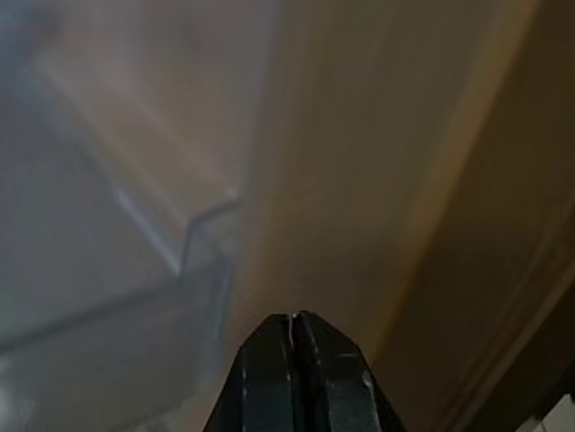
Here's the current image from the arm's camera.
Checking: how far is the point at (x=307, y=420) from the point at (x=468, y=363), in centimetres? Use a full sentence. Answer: The actual distance between the point at (x=307, y=420) and the point at (x=468, y=363) is close to 8 centimetres.
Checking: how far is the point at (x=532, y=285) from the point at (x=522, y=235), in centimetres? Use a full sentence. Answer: The actual distance between the point at (x=532, y=285) and the point at (x=522, y=235) is close to 1 centimetre.
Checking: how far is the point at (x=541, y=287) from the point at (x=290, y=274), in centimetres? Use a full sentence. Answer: The actual distance between the point at (x=541, y=287) and the point at (x=290, y=274) is close to 5 centimetres.
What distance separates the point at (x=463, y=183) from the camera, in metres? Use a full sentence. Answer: The camera sees the point at (x=463, y=183) at a depth of 0.13 metres.
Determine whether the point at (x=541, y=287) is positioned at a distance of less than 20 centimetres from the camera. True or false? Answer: true
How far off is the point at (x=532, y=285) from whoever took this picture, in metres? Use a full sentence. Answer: In camera coordinates, the point at (x=532, y=285) has a depth of 0.14 metres.
